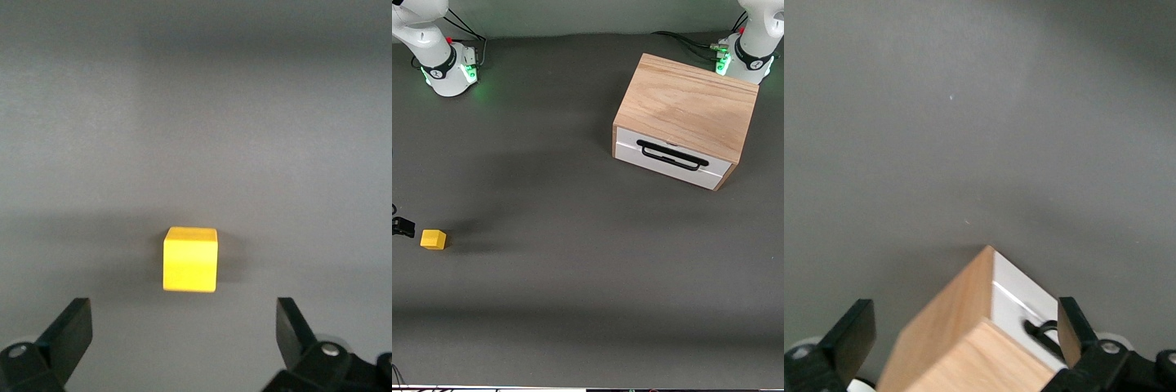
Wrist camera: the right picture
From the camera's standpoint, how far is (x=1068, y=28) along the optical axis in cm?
45.7

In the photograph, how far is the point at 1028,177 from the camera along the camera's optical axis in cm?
52.0

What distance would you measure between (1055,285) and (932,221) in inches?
9.89

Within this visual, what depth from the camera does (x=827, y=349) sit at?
0.115 meters

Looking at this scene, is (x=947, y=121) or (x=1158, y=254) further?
(x=1158, y=254)

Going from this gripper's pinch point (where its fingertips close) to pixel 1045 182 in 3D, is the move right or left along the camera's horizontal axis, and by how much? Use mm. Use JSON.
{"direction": "right", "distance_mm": 114}

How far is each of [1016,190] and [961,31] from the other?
257mm

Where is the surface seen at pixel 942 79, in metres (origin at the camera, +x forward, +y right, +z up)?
(0.486, -0.057, 0.178)

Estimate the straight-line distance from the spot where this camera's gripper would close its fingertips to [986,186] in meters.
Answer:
0.374

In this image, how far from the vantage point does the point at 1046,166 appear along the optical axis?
513mm

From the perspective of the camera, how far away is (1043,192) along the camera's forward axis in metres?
0.526

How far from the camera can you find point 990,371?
0.368 metres

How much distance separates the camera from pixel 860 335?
138 mm

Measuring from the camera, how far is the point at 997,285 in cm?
44.4

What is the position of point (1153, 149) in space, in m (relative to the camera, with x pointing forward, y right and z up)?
(0.496, 0.277, 0.075)

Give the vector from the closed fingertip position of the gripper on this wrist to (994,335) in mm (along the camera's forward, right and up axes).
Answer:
(191, 23, -94)

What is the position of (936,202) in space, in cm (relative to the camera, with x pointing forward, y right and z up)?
(54.2, -7.4, -1.2)

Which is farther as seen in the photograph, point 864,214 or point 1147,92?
point 864,214

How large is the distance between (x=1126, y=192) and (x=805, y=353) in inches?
20.20

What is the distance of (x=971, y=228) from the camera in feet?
1.806

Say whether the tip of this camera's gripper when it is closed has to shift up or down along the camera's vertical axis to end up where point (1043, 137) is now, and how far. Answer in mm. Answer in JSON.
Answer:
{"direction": "up", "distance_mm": 158}

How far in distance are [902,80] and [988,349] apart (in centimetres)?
39.9

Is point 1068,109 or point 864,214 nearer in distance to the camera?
point 1068,109

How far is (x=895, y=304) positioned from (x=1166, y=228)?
0.508 metres

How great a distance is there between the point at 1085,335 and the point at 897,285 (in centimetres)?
52.5
